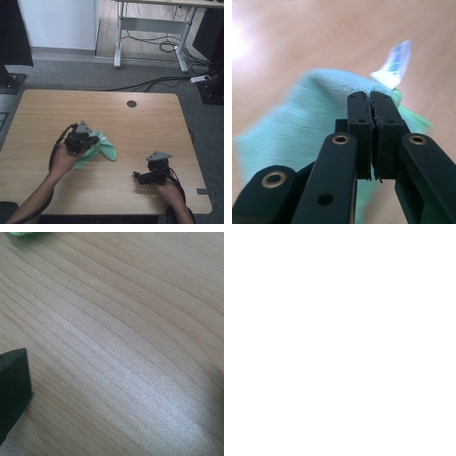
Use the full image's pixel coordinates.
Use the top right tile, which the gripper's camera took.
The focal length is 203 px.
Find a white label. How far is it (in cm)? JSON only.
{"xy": [395, 64], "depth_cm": 26.0}
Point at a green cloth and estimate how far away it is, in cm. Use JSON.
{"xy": [306, 112], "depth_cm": 21.6}
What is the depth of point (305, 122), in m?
0.211
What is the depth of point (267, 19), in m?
0.299
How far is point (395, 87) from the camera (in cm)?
24.0
